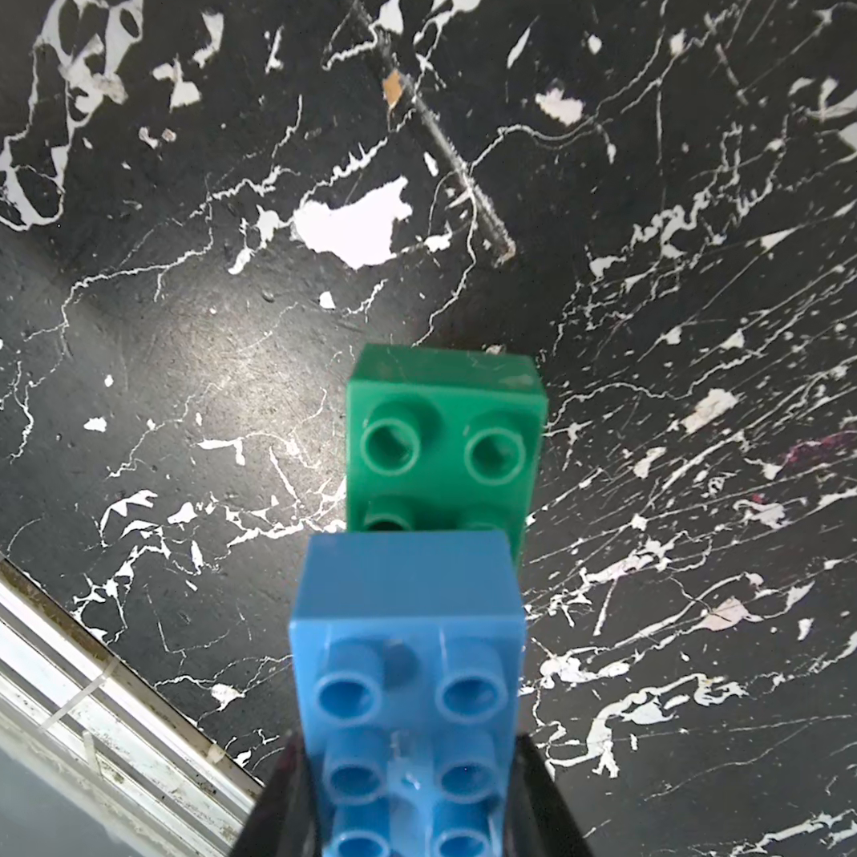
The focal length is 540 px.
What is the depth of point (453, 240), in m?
0.185
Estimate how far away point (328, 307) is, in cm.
19.7
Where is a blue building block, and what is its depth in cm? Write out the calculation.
Pixel: (406, 615)
Opposite edges: (302, 730), (514, 726)
Span in the image = sqrt((514 - 302)**2 + (730 - 726)**2) = 212 px
Actual span ~ 3.0 cm
Distance from the camera = focal length * actual span / span in the image = 540 * 3.0 / 212 = 7.6 cm
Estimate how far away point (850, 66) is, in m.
0.160
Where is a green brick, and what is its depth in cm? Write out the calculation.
Pixel: (443, 411)
Opposite edges: (347, 428), (538, 460)
Span in the image = sqrt((538 - 347)**2 + (460 - 428)**2) = 194 px
Actual span ~ 3.2 cm
Distance from the camera = focal length * actual span / span in the image = 540 * 3.2 / 194 = 8.9 cm
